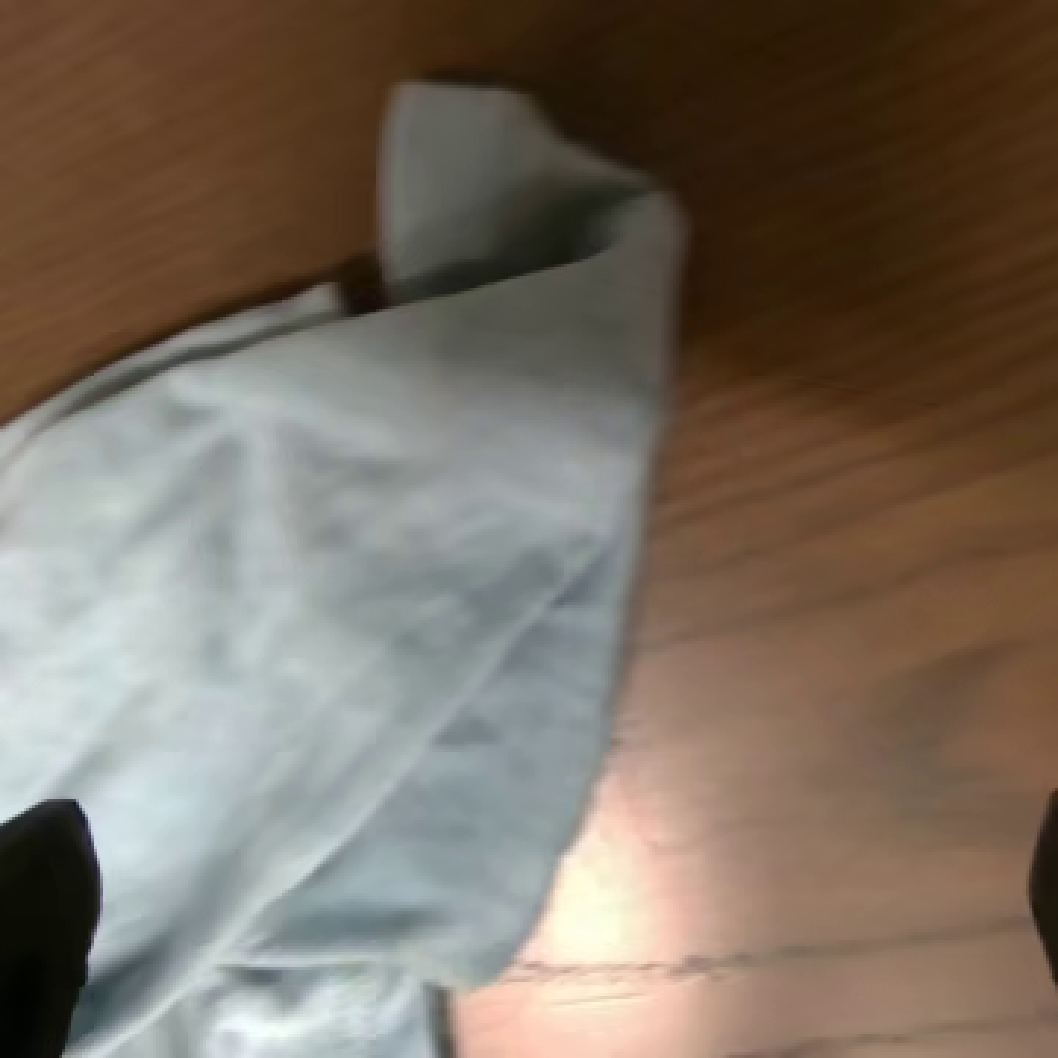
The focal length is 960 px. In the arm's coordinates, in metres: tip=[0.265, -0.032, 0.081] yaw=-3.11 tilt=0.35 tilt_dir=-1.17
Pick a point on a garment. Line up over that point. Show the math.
Garment: pixel (233, 612)
Where the gripper would land: (619, 654)
Error right in the image ≈ -0.080 m
Error up in the image ≈ 0.006 m
Image right, in the arm's axes = (cos(yaw), sin(yaw)) = (cos(-3.11), sin(-3.11)) = (-1.000, -0.032)
Image up, in the arm's axes = (-sin(yaw), cos(yaw)) = (0.032, -1.000)
Move = error right * image right + error up * image up = -0.080 * (-1.000, -0.032) + 0.006 * (0.032, -1.000) = (0.080, -0.003) m
New position = tip + move = (0.265, -0.032) + (0.080, -0.003) = (0.345, -0.035) m
Length of the move = sqrt(0.080^2 + (-0.003)^2) = 0.080 m
Lined up before the move (within 0.02 m)? 0.080 >= 0.02, so no
